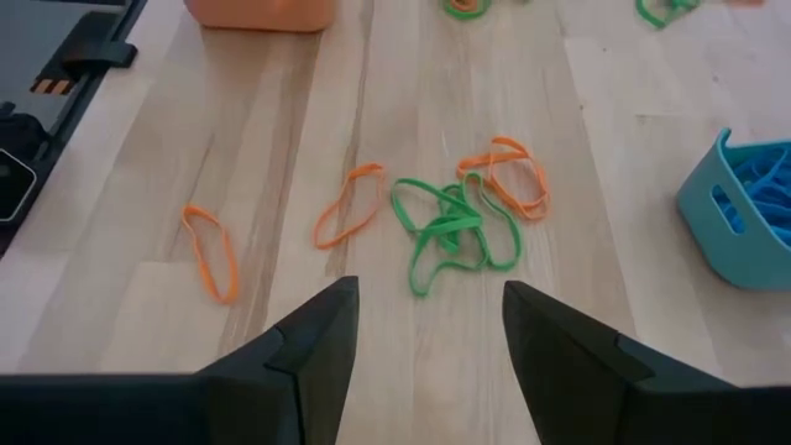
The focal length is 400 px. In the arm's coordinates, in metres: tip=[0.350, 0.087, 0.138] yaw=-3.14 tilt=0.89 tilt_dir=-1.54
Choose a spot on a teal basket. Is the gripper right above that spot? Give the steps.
Teal basket: at (748, 255)
Where the gripper would land: (422, 382)
Error right in the picture ≈ 0.196 m
Error up in the picture ≈ 0.067 m
Picture right, in the arm's axes = (cos(yaw), sin(yaw)) = (cos(-3.14), sin(-3.14)) = (-1.000, -0.002)
Picture up, in the arm's axes = (-sin(yaw), cos(yaw)) = (0.002, -1.000)
Move = error right × picture right + error up × picture up = 0.196 × (-1.000, -0.002) + 0.067 × (0.002, -1.000) = (-0.196, -0.067) m
New position = tip + move = (0.350, 0.087) + (-0.196, -0.067) = (0.154, 0.020) m
Length of the move = √((-0.196)² + (-0.067)²) = 0.207 m
Lined up (within 0.02 m)? 0.207 ≥ 0.02, so no
